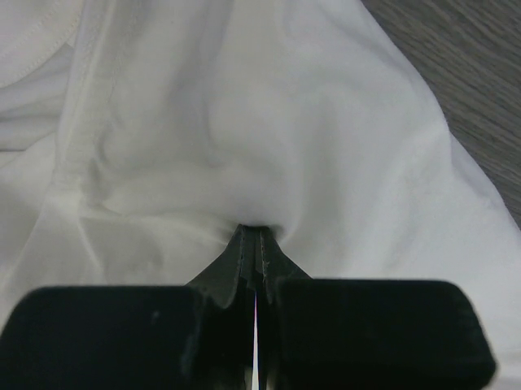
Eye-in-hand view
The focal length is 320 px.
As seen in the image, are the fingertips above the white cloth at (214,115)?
No
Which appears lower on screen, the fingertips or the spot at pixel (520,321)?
The spot at pixel (520,321)
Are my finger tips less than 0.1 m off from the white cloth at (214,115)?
Yes
